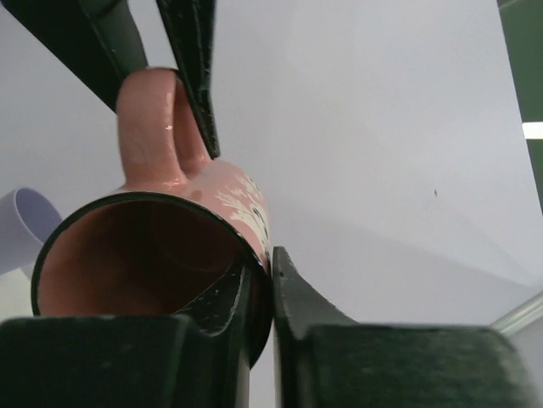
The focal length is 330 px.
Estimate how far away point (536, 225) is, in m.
0.757
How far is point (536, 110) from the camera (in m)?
0.901
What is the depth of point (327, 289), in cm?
65.2
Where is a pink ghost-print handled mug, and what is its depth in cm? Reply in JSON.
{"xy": [144, 248], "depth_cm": 17.3}
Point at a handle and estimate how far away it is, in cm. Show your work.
Pixel: (161, 144)
Edges: (132, 74), (174, 184)
Size in the image = √((174 - 132)² + (184 - 74)²) = 118 px
Actual size ≈ 4.0 cm
Distance from the camera = focal length · actual size / size in the image = 330 · 4.0 / 118 = 11.2 cm
